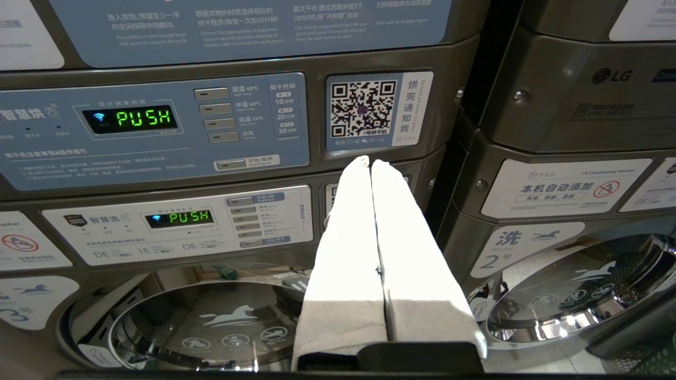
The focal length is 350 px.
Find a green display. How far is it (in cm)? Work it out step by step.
Position in the image: (143, 118)
Endpoints: (88, 122), (174, 116)
Apparent span = √((174 − 88)² + (122 − 116)²) = 86 px
True span ≈ 7.2 cm
Depth = focal length × true span / apparent span = 350 × 7.2 / 86 = 29.3 cm
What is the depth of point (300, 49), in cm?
27.9
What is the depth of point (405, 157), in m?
0.395
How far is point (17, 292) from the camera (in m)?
0.468
